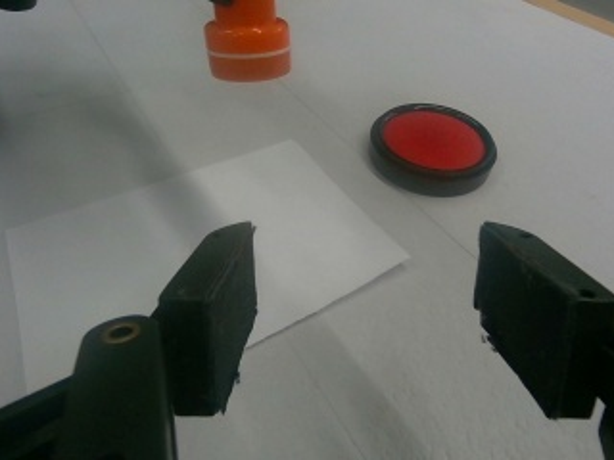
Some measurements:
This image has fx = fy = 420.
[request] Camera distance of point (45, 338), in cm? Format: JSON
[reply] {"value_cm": 15.8}
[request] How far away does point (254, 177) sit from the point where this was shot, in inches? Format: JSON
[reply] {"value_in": 8.6}
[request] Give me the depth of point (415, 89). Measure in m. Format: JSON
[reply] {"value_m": 0.283}
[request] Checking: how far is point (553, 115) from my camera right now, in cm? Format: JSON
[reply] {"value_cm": 26.4}
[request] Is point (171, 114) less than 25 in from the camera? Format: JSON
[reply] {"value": true}
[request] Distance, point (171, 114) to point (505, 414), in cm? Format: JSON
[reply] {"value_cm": 23.2}
